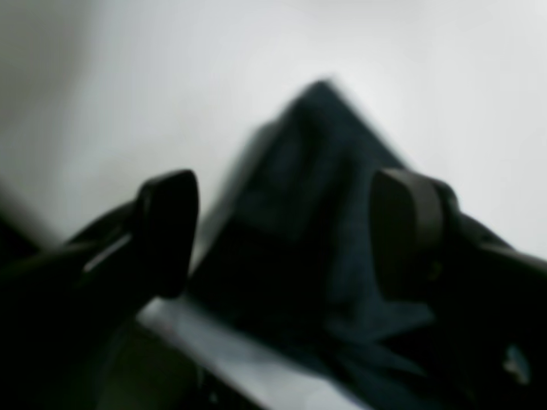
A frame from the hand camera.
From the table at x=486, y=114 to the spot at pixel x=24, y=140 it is 30.5 cm.
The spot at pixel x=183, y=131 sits 16.8 cm from the camera.
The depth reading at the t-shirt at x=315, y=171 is 19.1 cm.
